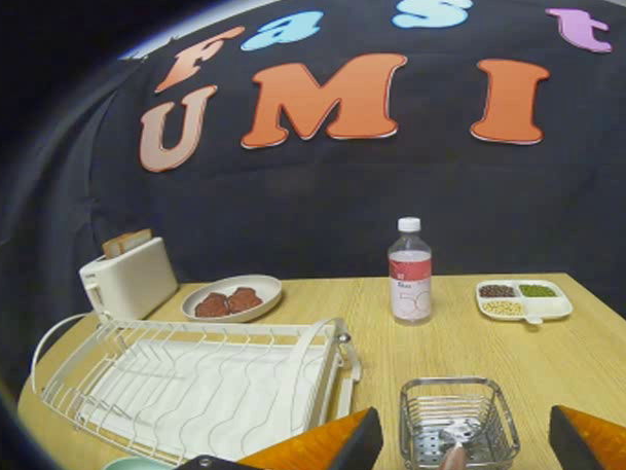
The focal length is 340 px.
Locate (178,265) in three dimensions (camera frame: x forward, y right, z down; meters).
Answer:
(0.887, -0.383, 0.072)

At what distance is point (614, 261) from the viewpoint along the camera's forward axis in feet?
1.876

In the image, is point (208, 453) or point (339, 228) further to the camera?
point (339, 228)

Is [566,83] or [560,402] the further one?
[566,83]

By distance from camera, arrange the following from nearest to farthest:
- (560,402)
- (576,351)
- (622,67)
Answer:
1. (560,402)
2. (576,351)
3. (622,67)

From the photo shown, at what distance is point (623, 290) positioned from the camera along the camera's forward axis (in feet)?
1.881

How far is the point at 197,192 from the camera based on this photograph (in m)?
0.819

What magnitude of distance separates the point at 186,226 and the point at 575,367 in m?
0.890

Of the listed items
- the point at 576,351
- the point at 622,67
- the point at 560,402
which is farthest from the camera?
the point at 622,67

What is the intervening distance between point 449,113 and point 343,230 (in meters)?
0.363

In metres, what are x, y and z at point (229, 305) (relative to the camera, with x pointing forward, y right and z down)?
(0.614, -0.163, 0.139)

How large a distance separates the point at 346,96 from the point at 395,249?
1.390ft

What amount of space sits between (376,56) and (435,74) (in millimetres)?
135

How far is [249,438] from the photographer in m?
0.286

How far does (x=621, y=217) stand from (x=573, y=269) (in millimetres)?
201

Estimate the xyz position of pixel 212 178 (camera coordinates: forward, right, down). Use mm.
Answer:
(799, -257, -162)

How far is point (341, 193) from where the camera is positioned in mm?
723

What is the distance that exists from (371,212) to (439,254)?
0.183 metres

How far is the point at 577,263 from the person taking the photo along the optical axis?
1.988 feet

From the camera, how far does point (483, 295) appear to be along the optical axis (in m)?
0.511

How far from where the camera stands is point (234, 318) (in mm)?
544

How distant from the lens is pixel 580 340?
34.3 cm

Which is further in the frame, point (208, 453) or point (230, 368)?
point (230, 368)
